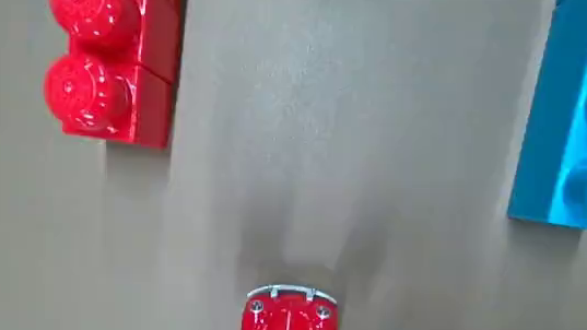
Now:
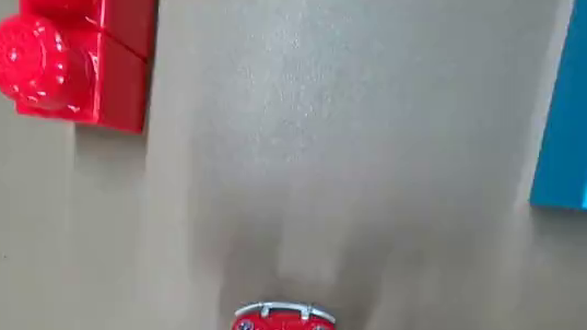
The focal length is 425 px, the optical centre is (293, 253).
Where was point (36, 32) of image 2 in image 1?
[86, 67]
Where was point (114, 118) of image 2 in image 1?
[144, 137]
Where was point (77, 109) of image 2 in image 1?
[115, 131]
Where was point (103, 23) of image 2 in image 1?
[140, 57]
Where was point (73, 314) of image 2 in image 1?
[100, 308]
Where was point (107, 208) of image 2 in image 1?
[133, 214]
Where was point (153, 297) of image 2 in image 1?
[172, 294]
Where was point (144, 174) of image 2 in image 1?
[167, 185]
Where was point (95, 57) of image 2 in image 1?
[133, 86]
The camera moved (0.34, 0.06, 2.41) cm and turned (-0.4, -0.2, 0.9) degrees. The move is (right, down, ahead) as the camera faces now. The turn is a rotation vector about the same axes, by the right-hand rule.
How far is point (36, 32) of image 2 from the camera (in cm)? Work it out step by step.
In image 1: (86, 67)
Lens distortion: small
With the camera's turn undone = (86, 67) rotated by (0.4, 0.2, -0.9) degrees = (84, 67)
Shift in x = 84 − 36 = 48 px
Pixels from centre = 84 − 293 = -209 px
Depth = (focal length × move right − pixels from centre × move ahead) ÷ shift = (425 × 0.34 − (-209) × 2.41) ÷ 48 = (144.5 − (-503.69)) ÷ 48 = 648.19 ÷ 48 = 13.5 cm
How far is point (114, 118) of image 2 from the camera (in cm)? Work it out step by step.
In image 1: (144, 137)
Lens distortion: small
With the camera's turn undone = (144, 137) rotated by (0.4, 0.2, -0.9) degrees = (144, 136)
Shift in x = 144 − 114 = 30 px
Pixels from centre = 144 − 293 = -149 px
Depth = (focal length × move right − pixels from centre × move ahead) ÷ shift = (425 × 0.34 − (-149) × 2.41) ÷ 30 = (144.5 − (-359.09)) ÷ 30 = 503.59 ÷ 30 = 16.8 cm
